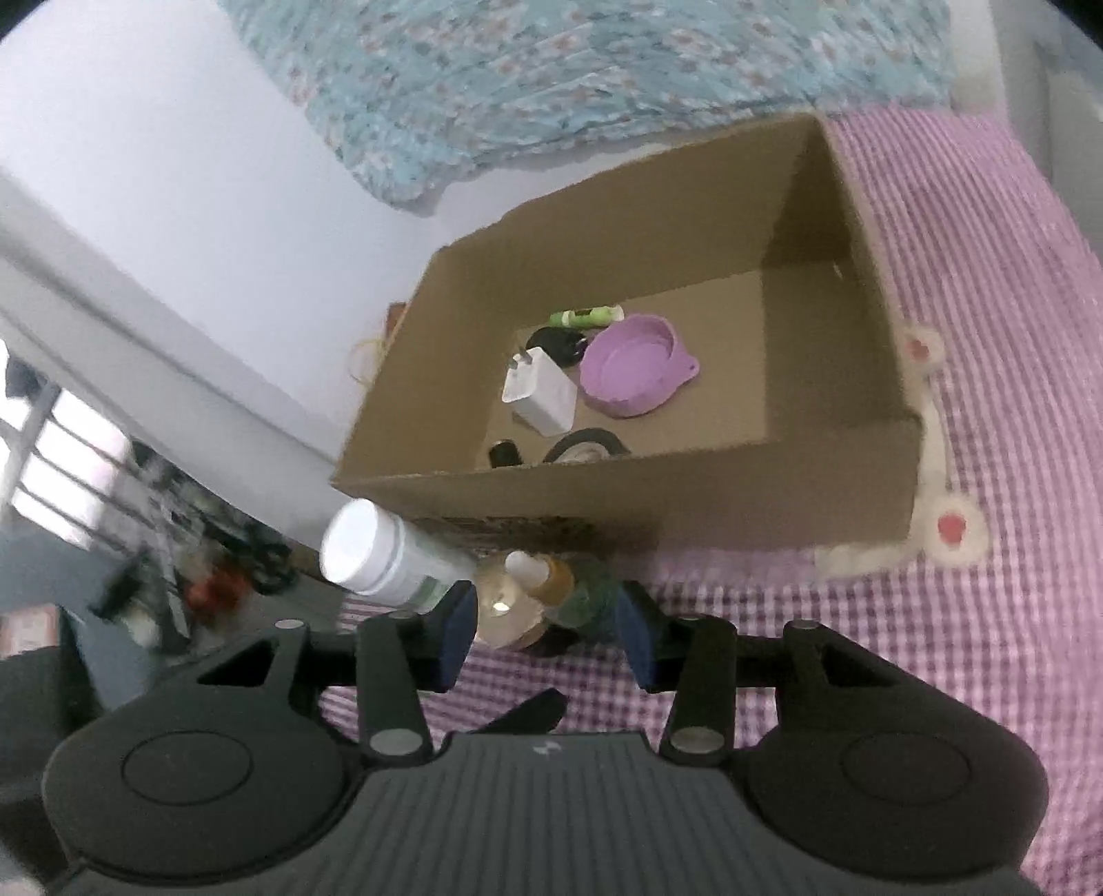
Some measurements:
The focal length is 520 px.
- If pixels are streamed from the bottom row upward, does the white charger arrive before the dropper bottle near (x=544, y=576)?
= no
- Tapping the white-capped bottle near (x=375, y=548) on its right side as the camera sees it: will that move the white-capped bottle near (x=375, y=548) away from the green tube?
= yes
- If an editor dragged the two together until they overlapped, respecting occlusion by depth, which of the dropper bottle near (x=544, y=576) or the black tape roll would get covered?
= the black tape roll
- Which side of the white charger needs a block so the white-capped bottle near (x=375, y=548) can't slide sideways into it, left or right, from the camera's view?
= left
